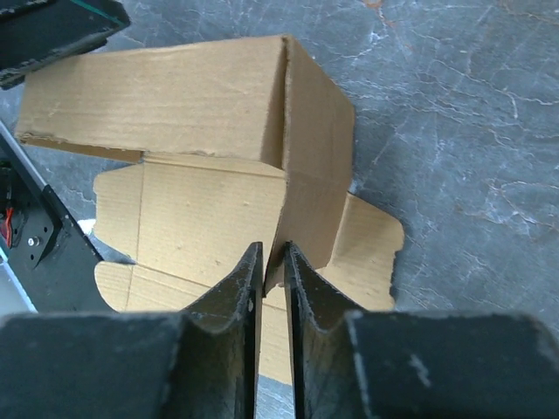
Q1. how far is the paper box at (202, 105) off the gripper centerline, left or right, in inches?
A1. left by 1.1

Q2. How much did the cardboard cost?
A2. I can't tell what the cardboard cost from the photo.

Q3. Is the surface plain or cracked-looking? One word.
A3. Cracked-looking

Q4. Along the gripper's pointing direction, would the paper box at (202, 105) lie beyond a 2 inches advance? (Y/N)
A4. N

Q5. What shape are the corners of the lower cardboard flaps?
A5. The outer corners of the lower flaps are rounded.

